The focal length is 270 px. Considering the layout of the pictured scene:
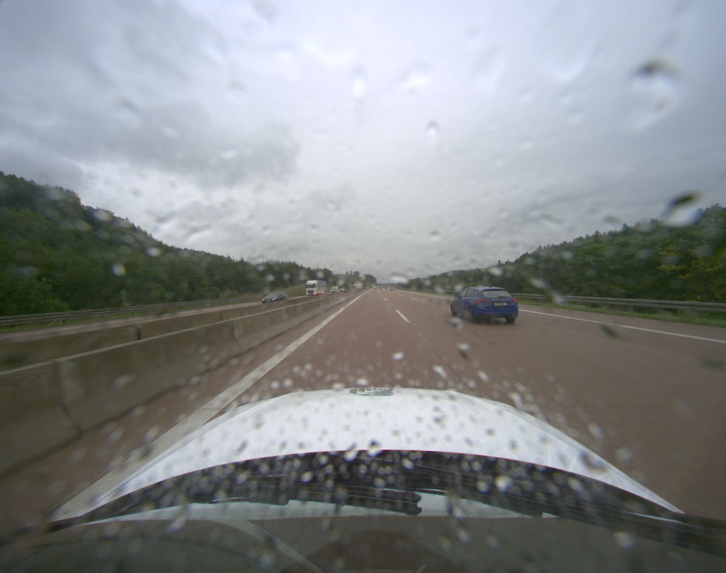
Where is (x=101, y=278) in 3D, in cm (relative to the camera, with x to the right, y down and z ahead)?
(-3679, -85, 3752)

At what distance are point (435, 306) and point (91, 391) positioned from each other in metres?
18.5

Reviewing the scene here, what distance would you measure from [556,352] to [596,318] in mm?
8054

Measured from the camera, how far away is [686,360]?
523cm

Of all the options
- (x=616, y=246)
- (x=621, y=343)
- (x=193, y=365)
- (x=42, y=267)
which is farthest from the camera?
(x=616, y=246)

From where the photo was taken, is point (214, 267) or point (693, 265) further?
point (214, 267)

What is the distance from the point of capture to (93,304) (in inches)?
1433

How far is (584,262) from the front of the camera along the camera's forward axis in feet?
145

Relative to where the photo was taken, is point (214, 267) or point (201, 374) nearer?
point (201, 374)

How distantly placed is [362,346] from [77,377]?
494cm

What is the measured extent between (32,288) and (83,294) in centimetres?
692

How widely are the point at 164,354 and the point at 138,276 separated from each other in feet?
175

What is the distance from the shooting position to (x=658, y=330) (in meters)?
8.60

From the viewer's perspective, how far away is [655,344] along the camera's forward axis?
21.8ft

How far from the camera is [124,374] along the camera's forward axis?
11.5ft

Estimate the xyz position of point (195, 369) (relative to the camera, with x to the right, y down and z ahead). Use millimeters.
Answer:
(-2994, 1448, 4715)

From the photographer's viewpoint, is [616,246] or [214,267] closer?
[616,246]

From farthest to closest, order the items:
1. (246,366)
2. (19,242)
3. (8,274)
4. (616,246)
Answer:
(616,246)
(19,242)
(8,274)
(246,366)

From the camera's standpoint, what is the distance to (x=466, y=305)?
11.7 m

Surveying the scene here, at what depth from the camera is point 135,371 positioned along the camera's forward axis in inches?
143

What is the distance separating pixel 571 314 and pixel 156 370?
16.3 meters

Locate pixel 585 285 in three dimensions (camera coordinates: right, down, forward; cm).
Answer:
(3473, 7, 4337)

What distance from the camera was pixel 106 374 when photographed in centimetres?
327
